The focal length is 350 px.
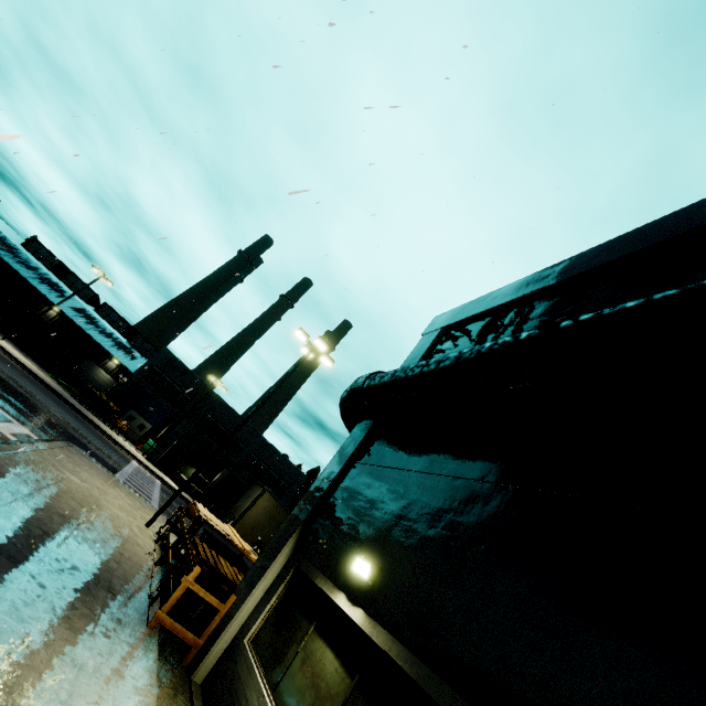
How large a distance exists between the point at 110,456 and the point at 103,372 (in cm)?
3000

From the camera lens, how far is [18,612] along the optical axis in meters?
4.58

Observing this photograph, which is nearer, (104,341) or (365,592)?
(365,592)

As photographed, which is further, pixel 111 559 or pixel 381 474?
pixel 111 559

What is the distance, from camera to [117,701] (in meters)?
4.53

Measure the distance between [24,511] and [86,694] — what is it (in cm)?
449

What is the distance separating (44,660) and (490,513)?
5770mm

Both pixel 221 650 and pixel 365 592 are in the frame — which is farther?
pixel 221 650

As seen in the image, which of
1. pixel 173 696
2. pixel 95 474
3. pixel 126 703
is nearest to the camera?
pixel 126 703

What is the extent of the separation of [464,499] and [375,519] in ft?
6.39

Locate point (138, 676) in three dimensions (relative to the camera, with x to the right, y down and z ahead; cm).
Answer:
(-319, 481, 525)

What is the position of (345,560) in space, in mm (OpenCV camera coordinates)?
(-126, 3643, 6184)

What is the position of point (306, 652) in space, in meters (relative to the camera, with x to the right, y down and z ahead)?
(-0.72, 4.60, 5.42)

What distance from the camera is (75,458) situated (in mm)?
13875

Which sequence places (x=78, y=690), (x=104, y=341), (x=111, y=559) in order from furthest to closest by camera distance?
(x=104, y=341), (x=111, y=559), (x=78, y=690)

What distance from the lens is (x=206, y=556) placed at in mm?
9273

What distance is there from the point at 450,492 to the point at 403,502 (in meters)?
1.04

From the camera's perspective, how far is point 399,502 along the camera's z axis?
20.8ft

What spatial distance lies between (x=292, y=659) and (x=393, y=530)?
2439mm

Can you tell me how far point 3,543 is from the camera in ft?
18.5

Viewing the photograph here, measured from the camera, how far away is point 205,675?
6.57 m

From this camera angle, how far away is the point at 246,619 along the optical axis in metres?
7.04

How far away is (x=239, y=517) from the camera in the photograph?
18.8 meters
